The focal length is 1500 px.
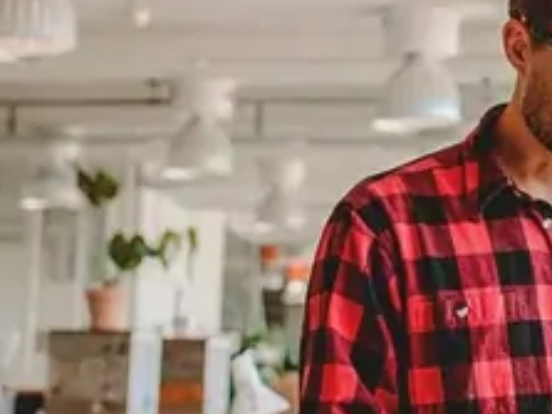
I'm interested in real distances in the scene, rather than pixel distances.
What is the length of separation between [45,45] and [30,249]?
8649 mm

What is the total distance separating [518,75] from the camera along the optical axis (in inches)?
67.5

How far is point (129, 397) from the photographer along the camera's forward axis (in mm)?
6736

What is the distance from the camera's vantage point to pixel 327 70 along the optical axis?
9598 millimetres

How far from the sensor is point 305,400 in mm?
1643

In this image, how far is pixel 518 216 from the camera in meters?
1.75

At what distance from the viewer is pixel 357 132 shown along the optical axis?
11961 mm

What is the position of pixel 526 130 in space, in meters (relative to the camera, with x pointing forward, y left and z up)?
(1.75, -0.29, 0.09)

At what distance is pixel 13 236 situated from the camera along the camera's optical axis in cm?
1369

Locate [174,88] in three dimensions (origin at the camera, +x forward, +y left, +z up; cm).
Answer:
(942, 62, 73)

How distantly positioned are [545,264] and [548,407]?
17 centimetres

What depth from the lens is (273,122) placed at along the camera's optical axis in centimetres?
1184

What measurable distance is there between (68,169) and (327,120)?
2.03m

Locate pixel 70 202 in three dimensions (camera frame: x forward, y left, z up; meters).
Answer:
(11.30, 1.50, 0.03)

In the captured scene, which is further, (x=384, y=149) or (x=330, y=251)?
(x=384, y=149)

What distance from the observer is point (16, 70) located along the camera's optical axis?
10072mm

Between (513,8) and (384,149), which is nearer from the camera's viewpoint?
(513,8)

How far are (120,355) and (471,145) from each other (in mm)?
5111

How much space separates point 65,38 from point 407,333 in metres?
3.67

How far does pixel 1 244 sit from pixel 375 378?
40.2ft
